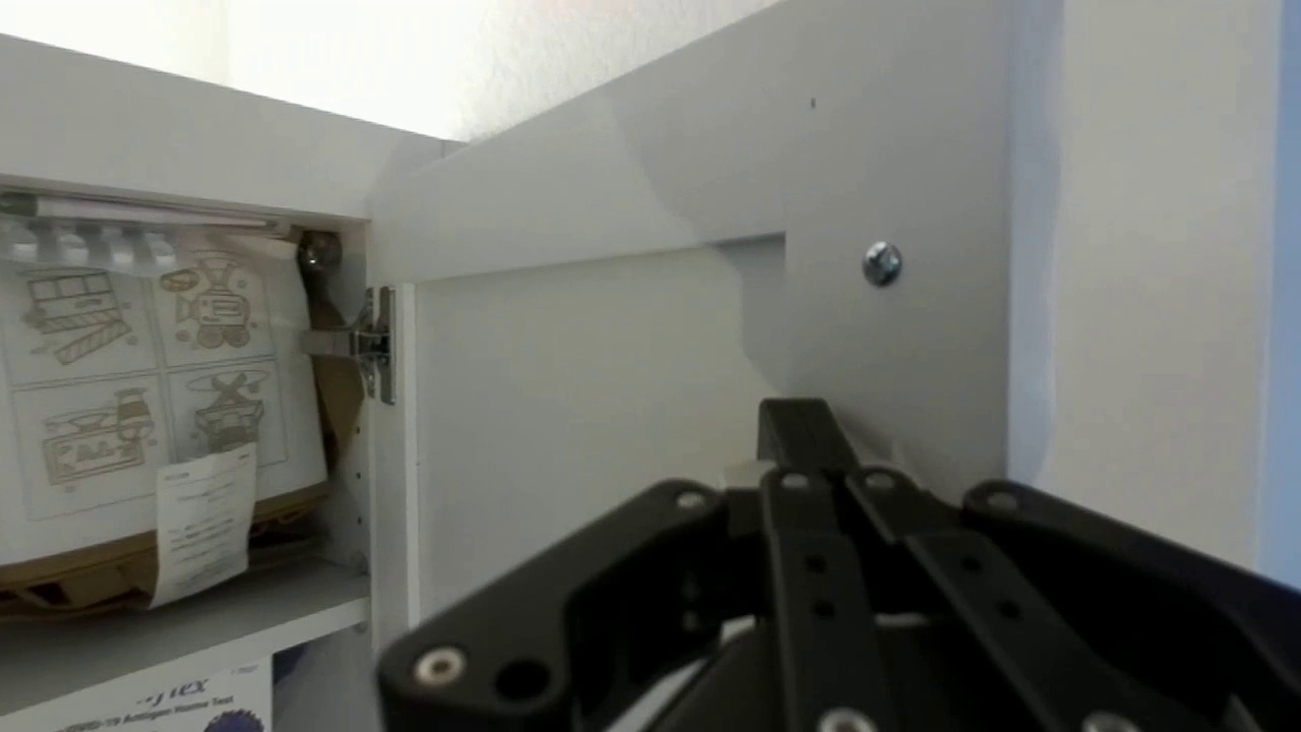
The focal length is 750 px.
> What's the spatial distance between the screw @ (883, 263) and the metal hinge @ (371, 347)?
Around 32.8 centimetres
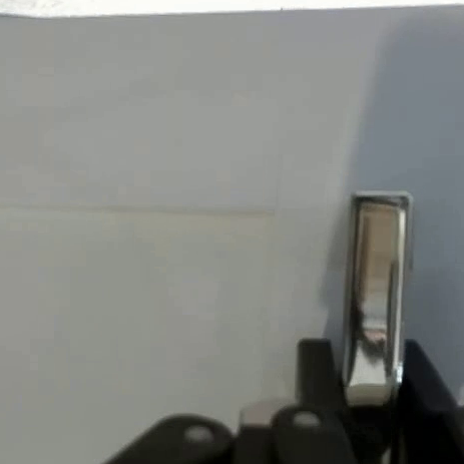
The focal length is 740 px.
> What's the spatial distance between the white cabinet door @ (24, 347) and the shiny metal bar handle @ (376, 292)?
Around 14.8 centimetres
